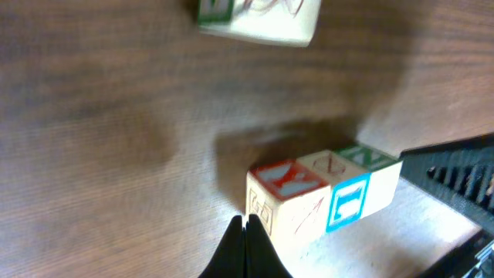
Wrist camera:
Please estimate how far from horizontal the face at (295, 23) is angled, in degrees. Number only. 5
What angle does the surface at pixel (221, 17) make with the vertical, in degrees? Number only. 3
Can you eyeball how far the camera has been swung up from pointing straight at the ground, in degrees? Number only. 36
